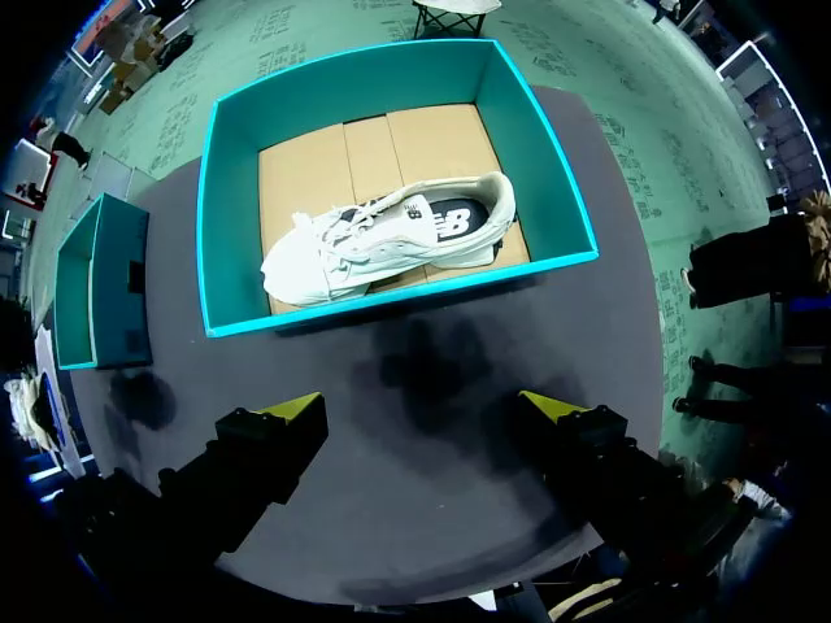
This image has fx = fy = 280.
Operator: I'd like to know the width of the shoe. Reply in plain English.
Robot: 3.0 inches wide.
